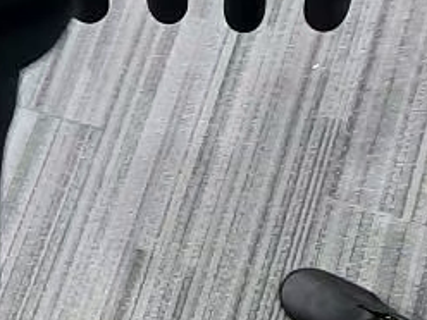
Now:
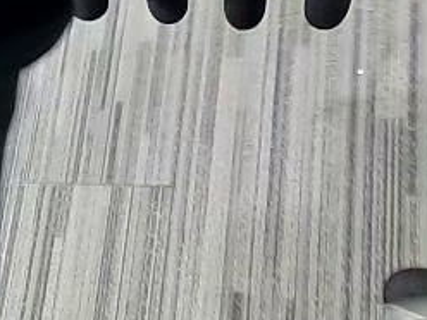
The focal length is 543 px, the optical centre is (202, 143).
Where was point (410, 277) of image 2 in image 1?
[310, 276]
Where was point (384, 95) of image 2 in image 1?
[332, 95]
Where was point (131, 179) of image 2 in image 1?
[61, 112]
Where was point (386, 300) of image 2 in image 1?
[281, 289]
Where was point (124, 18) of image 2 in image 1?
out of view
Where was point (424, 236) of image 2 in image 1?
[331, 238]
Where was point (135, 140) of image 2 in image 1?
[74, 73]
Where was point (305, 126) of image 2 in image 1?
[249, 105]
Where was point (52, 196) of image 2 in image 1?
out of view
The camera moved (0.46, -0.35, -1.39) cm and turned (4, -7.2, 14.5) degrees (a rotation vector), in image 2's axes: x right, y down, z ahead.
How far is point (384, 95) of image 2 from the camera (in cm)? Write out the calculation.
Match in image 1: (332, 95)
Lens distortion: small
With the camera's turn undone = (332, 95) rotated by (-4, 7.2, -14.5) degrees = (393, 91)
Parallax in x = 393 - 384 = 9 px, too small to triangulate
Estimated depth ≈ 61.1 cm
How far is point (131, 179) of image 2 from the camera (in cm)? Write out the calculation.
Match in image 1: (61, 112)
Lens distortion: small
With the camera's turn undone = (61, 112) rotated by (-4, 7.2, -14.5) degrees = (133, 177)
Parallax in x = 133 - 131 = 2 px, too small to triangulate
Estimated depth ≈ 76.4 cm
